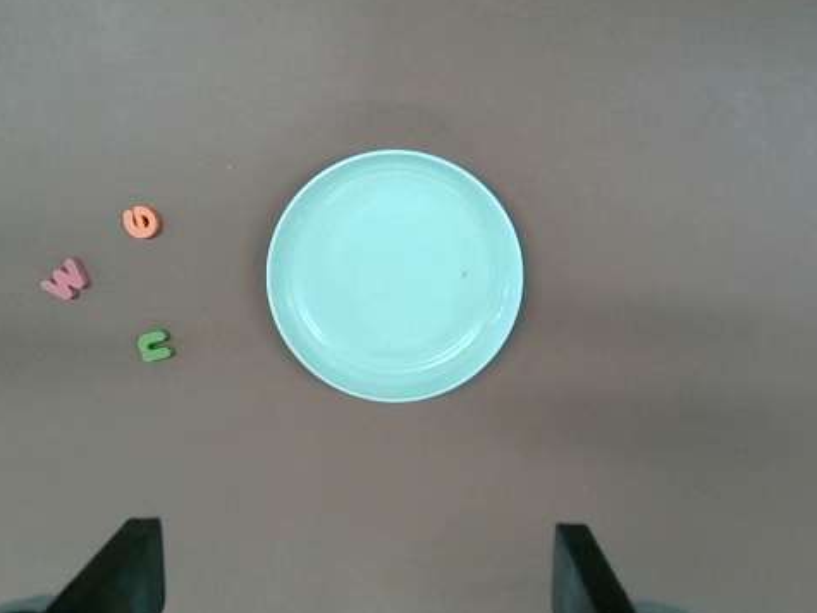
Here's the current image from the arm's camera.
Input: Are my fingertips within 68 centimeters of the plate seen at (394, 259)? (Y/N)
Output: Y.
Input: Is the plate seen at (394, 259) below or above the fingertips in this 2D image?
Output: Above.
